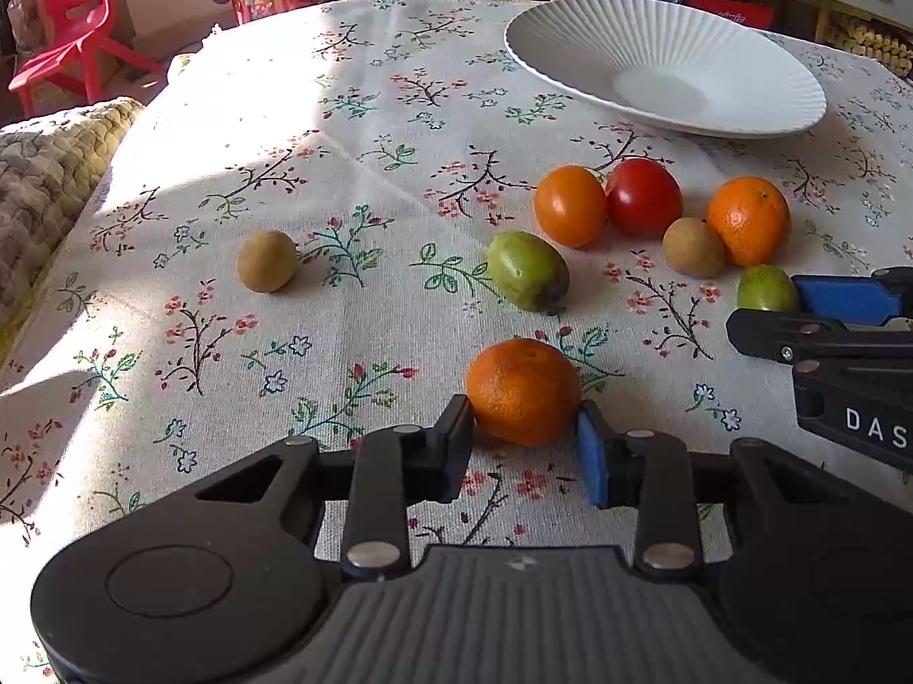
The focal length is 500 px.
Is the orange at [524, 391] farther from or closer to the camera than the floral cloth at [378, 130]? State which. closer
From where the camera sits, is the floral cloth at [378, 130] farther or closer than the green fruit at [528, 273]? farther
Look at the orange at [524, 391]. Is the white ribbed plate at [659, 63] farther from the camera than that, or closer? farther
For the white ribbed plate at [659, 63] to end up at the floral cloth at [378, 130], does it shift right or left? left
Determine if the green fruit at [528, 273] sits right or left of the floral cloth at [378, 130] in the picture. right
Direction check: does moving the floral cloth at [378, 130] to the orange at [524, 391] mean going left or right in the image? right
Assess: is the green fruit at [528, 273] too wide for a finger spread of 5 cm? no
